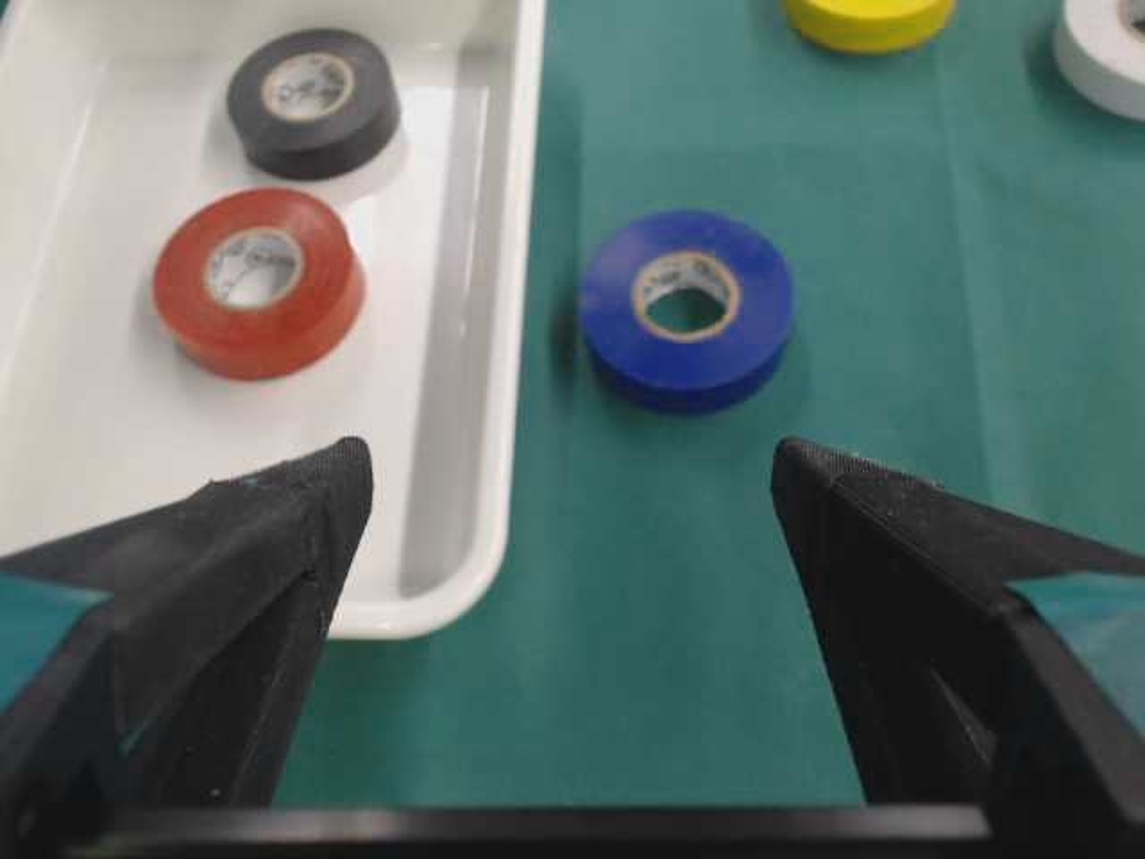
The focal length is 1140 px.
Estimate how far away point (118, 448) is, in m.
0.41
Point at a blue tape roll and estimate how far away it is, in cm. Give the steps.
Pixel: (702, 371)
Opposite edges: (580, 312), (791, 312)
Apparent size = 791 - 580 = 211 px
Actual size ≈ 7.3 cm
Distance from the camera = focal length · actual size / apparent size = 1140 · 7.3 / 211 = 39.4 cm
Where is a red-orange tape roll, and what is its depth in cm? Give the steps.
Pixel: (260, 281)
Opposite edges: (171, 328), (347, 240)
Apparent size = √((347 - 171)² + (328 - 240)²) = 197 px
Actual size ≈ 7.0 cm
Distance from the camera = focal length · actual size / apparent size = 1140 · 7.0 / 197 = 40.5 cm
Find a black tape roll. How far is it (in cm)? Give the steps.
Pixel: (312, 99)
Opposite edges: (237, 130), (391, 78)
Apparent size = √((391 - 237)² + (130 - 78)²) = 163 px
Actual size ≈ 6.5 cm
Distance from the camera = focal length · actual size / apparent size = 1140 · 6.5 / 163 = 45.5 cm
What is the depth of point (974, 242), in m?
0.42
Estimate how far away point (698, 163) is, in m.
0.45
